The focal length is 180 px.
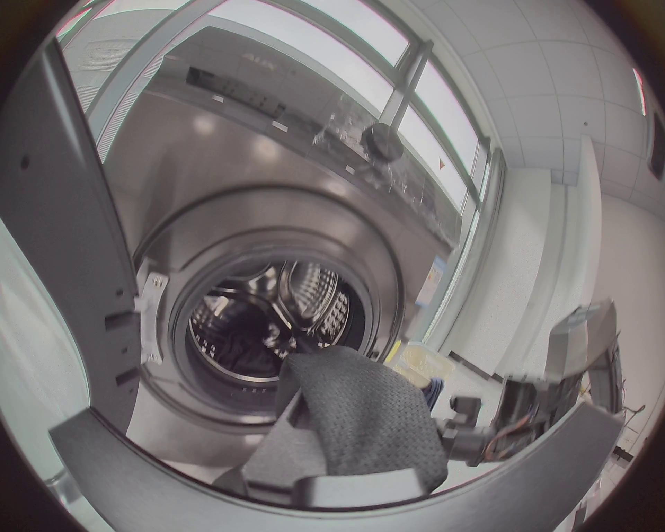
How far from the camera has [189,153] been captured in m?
0.130

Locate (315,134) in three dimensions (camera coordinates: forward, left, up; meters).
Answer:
(0.174, 0.018, 0.146)

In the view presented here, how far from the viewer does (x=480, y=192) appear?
176.4 centimetres

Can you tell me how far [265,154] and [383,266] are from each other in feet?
0.760

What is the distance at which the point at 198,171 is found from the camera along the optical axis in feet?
0.463

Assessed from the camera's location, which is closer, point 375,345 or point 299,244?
point 299,244

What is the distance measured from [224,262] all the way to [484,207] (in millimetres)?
2583

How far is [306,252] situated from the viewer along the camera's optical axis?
0.720 feet

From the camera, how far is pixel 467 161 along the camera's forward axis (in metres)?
1.595

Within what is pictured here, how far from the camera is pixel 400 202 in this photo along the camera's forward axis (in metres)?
0.253

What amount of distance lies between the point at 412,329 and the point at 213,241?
41.1 centimetres

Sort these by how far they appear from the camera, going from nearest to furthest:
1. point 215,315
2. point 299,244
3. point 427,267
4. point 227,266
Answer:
point 227,266 < point 299,244 < point 427,267 < point 215,315

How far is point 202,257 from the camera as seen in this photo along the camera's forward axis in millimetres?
171

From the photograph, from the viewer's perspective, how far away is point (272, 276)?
49.1 cm

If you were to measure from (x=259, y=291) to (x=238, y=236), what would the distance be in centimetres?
33.7

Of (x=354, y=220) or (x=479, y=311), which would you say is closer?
(x=354, y=220)

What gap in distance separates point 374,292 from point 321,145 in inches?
9.16

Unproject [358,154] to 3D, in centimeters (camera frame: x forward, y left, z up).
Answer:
(20.1, -3.3, 13.8)

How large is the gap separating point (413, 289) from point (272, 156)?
1.061 ft

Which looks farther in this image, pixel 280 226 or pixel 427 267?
pixel 427 267

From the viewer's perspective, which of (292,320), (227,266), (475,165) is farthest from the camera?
(475,165)

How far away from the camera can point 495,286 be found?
5.348 ft

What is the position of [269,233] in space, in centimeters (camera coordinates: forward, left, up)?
(20.0, 7.1, 3.7)
